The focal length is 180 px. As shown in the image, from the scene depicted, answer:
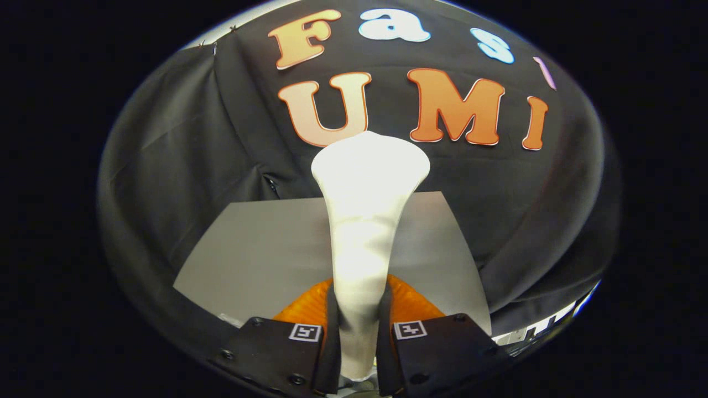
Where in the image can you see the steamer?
(365, 220)

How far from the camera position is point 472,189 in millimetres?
660

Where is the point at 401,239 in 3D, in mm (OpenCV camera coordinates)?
(61, 54, 250)

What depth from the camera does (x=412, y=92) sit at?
18.50 inches

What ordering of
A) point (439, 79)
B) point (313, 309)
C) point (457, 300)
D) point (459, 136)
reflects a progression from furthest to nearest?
point (459, 136) > point (439, 79) > point (457, 300) > point (313, 309)

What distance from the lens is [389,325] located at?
72 mm

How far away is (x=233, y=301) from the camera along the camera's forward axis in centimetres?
18.0

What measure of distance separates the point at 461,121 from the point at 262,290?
2.445ft

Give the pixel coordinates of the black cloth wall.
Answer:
[166,166]

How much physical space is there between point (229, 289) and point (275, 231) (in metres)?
0.145

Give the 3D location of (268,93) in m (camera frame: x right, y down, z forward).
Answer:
(-0.385, -0.554, 0.556)

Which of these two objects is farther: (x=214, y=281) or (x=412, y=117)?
(x=412, y=117)

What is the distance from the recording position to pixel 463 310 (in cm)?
14.4

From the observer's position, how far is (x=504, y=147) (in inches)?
19.66

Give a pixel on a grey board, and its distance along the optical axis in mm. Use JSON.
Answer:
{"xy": [260, 254], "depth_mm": 254}

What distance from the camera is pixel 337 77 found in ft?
1.587

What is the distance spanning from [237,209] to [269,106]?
575 millimetres

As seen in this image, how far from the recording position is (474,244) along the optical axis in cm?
85.7

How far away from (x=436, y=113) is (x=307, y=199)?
52.8cm

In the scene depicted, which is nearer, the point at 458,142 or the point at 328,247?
the point at 328,247
